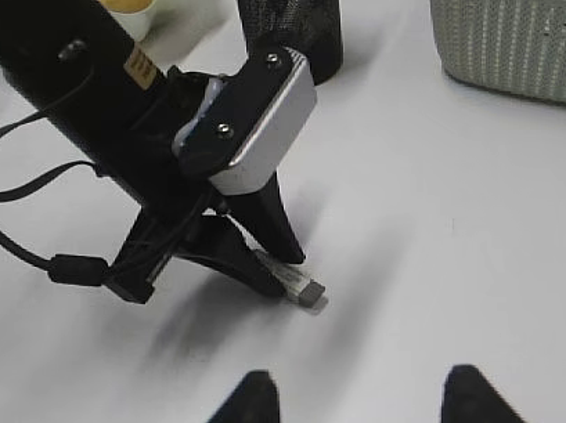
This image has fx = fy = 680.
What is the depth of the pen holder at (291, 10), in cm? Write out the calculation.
Physical span ~ 7.0 cm
Opposite edges: (244, 29), (341, 29)
Apparent span = 341 - 244 = 97 px
Depth = focal length * physical span / apparent span = 680 * 7.0 / 97 = 49.1 cm
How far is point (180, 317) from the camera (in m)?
0.39
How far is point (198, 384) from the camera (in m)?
0.36
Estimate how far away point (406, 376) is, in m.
0.36
